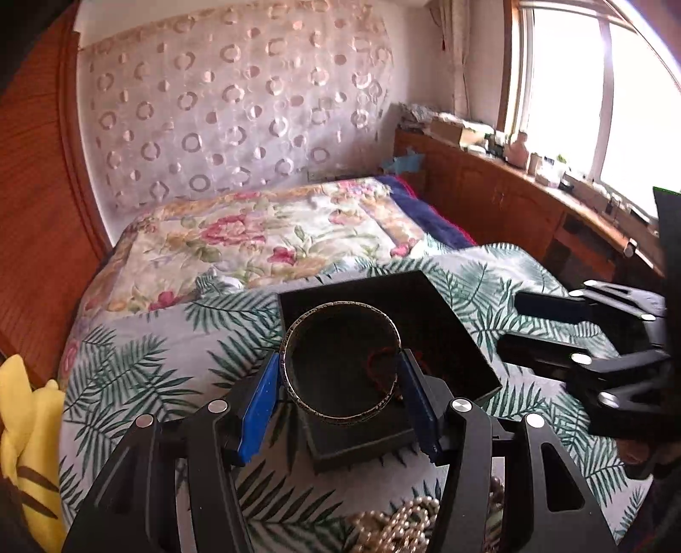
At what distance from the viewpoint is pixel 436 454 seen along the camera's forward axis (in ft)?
0.203

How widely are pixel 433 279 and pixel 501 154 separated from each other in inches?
65.05

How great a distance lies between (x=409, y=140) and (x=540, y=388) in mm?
2039

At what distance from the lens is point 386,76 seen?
59.47 inches

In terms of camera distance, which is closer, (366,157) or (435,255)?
(435,255)

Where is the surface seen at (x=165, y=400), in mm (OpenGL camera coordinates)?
(-153, -97, -176)

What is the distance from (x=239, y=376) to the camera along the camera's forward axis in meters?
0.203

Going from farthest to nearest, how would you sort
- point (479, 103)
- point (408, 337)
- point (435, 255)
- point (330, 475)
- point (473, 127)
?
point (479, 103) → point (473, 127) → point (435, 255) → point (408, 337) → point (330, 475)

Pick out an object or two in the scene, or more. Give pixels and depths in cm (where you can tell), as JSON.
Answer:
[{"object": "wooden cabinet", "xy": [511, 200], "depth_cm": 112.1}, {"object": "yellow plush toy", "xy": [26, 434]}, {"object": "pearl necklace", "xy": [400, 523]}, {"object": "open black box", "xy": [447, 315], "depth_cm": 19.2}, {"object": "silver bangle", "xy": [294, 385]}]

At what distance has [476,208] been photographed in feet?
4.545

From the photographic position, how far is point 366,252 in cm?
83.5

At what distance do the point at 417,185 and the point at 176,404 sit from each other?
1.892 meters

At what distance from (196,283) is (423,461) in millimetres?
671

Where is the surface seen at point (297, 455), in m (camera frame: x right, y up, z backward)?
(-0.030, -0.118, -0.158)

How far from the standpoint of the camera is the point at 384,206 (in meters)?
1.130

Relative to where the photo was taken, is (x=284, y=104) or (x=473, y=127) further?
(x=284, y=104)

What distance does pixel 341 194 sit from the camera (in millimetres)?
1210

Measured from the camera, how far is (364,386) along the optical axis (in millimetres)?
196
